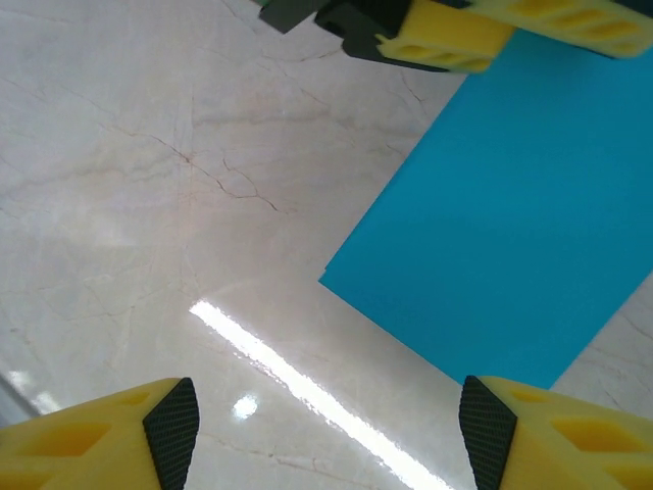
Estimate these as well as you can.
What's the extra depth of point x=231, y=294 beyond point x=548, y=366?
Point x=231, y=294 sits 3.6 cm further back.
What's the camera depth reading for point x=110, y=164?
20.2 cm from the camera.
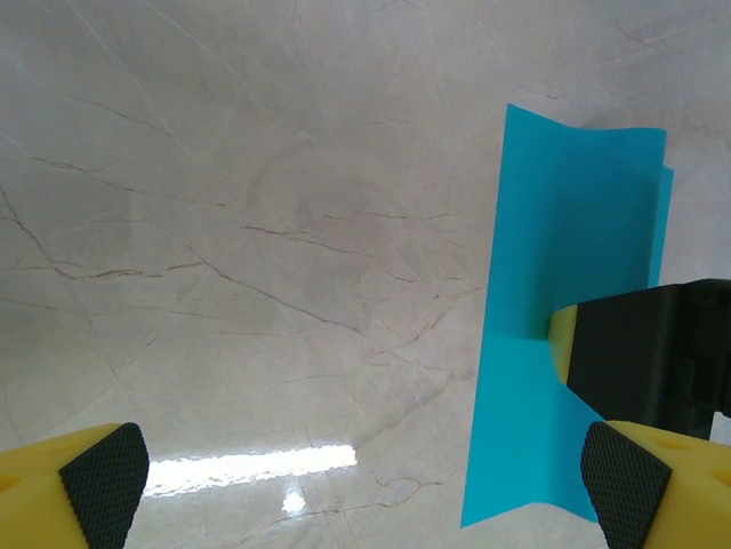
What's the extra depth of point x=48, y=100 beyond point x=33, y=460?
Point x=48, y=100 sits 3.4 cm further back.
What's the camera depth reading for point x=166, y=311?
12.6 cm from the camera.
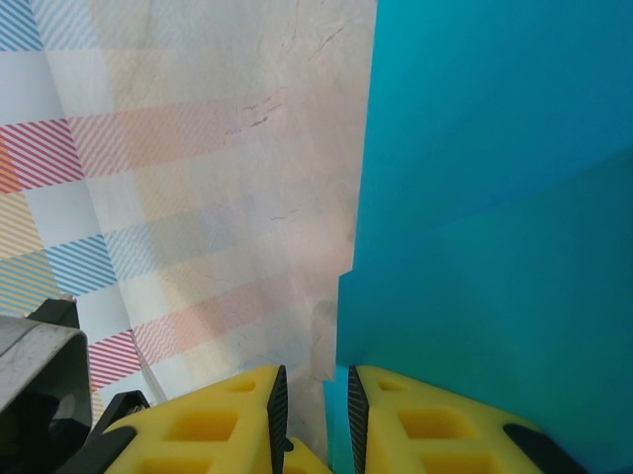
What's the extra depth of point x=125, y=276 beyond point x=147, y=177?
Point x=125, y=276 sits 24.9 cm further back.
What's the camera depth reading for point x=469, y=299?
6.5 cm from the camera.
